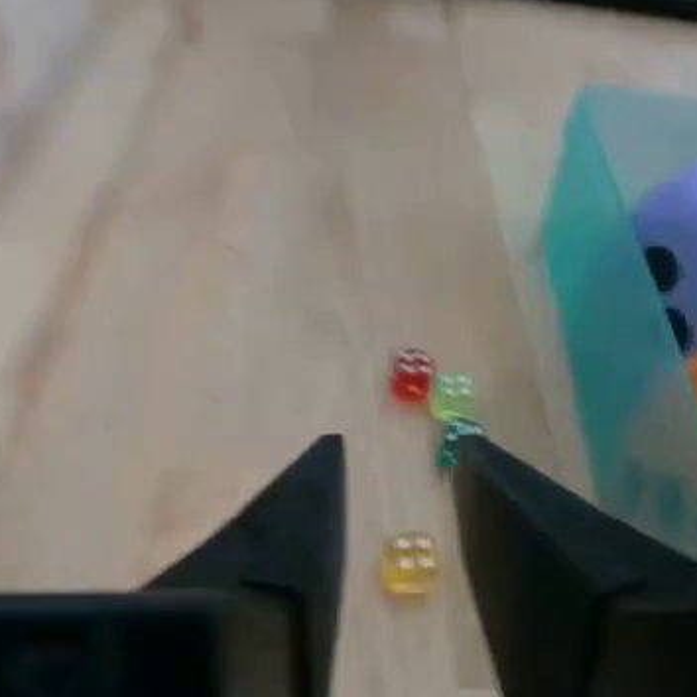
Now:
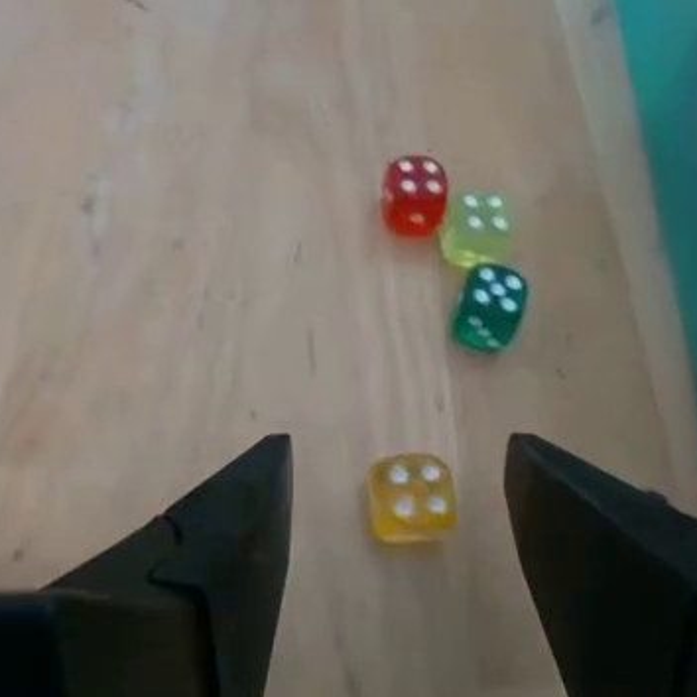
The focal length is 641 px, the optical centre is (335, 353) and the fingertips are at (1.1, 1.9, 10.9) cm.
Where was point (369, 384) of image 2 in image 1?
[381, 490]
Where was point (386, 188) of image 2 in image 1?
[393, 369]
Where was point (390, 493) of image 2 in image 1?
[397, 555]
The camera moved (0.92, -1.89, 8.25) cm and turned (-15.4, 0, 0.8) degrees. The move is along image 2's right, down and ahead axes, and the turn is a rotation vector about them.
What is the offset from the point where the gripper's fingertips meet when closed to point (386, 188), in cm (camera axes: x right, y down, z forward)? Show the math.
Match in image 1: (393, 369)
Lens distortion: small
Without the rotation = (393, 369) rotated by (15.4, 0, -0.8) degrees = (394, 193)
Parallax in x = 394 - 386 = 8 px, too small to triangulate
Depth by eye: about 15.6 cm
Right of the camera = (x - centre x) * depth / focal length = (386 - 335) * 15.6 / 641 = 1.2 cm
Down from the camera = (y - centre y) * depth / focal length = (188 - 353) * 15.6 / 641 = -4.0 cm
From the fingertips = (right, down, depth) - fingertips = (1.2, -4.0, 15.6) - (1.1, 1.9, 10.9) = (0.1, -5.9, 4.7) cm
If I closed now, would that point be between the fingertips? no
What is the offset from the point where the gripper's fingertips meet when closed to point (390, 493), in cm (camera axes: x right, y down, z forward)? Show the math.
Match in image 1: (397, 555)
Lens distortion: small
Without the rotation = (397, 555) rotated by (15.4, 0, -0.8) degrees = (396, 376)
Parallax in y = 376 - 493 = -117 px
Pixels from centre = 376 - 353 = 23 px
Depth = (focal length * move down - pixels from centre * move ahead) / parallax = (641 * (-1.89) - 23 * 8.25) / (-117) = (-1211.49 - 189.75) / (-117) = -1401.24 / (-117) = 12.0 cm
Right of the camera = (x - centre x) * depth / focal length = (390 - 335) * 12.0 / 641 = 1.0 cm
Down from the camera = (y - centre y) * depth / focal length = (493 - 353) * 12.0 / 641 = 2.6 cm
From the fingertips = (right, down, depth) - fingertips = (1.0, 2.6, 12.0) - (1.1, 1.9, 10.9) = (-0.1, 0.7, 1.1) cm
If I closed now, would that point be between the fingertips? maybe
